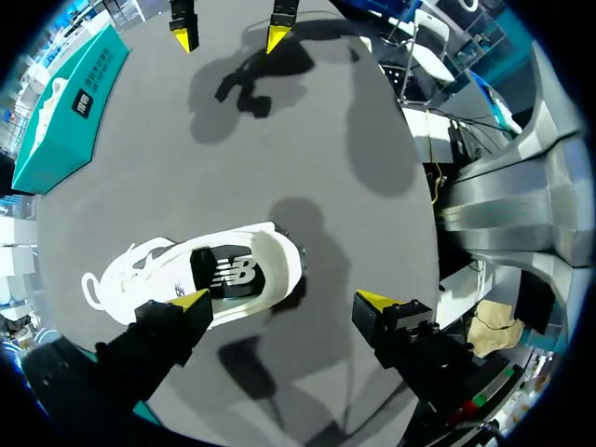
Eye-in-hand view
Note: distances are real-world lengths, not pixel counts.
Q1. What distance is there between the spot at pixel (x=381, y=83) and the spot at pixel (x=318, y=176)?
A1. approx. 253 millimeters

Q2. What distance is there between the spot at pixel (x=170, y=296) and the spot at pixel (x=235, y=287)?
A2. approx. 73 millimeters

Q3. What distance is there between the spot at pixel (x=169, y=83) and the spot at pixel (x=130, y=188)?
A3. approx. 209 millimeters

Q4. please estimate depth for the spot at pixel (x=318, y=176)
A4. approx. 257 millimeters

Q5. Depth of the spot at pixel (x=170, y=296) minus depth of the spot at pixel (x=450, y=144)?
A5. approx. -403 millimeters

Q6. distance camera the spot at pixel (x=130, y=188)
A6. approx. 228 millimeters

